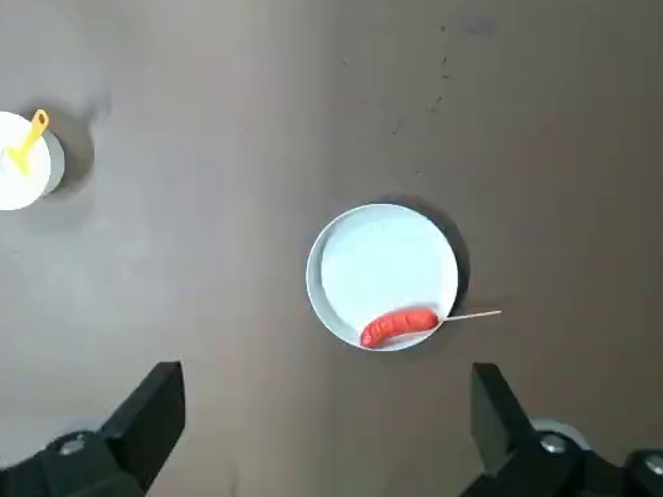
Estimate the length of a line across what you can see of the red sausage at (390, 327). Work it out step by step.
Physical size ≈ 9.3 cm
Edges: (361, 337), (434, 313)
Apparent size = √((434 − 361)² + (337 − 313)²) = 77 px
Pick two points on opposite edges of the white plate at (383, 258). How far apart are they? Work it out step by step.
Physical size ≈ 18.4 cm
Edges: (308, 294), (449, 246)
Apparent size = √((449 − 308)² + (294 − 246)²) = 149 px
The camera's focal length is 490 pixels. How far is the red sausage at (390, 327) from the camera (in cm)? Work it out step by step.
Depth = focal length × physical size / apparent size = 490 × 9.3 / 77 = 59.2 cm
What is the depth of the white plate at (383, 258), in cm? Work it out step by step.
Depth = focal length × physical size / apparent size = 490 × 18.4 / 149 = 60.5 cm
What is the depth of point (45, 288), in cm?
64.9
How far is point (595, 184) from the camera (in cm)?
57.7
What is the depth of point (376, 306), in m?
0.611
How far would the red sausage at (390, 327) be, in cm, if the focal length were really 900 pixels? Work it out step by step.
Depth = focal length × physical size / apparent size = 900 × 9.3 / 77 = 108.7 cm
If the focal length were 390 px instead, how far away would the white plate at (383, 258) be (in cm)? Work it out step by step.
Depth = focal length × physical size / apparent size = 390 × 18.4 / 149 = 48.2 cm
